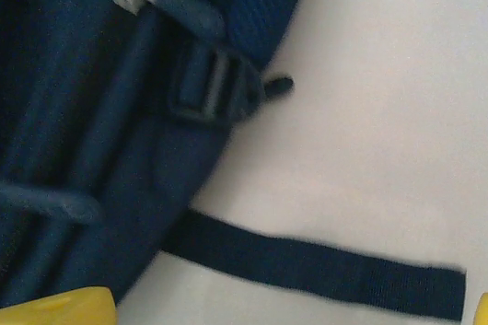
The bag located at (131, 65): offset from the fingertips, in the hand frame? Left by 61 mm, then up by 50 mm, then forward by 68 mm.
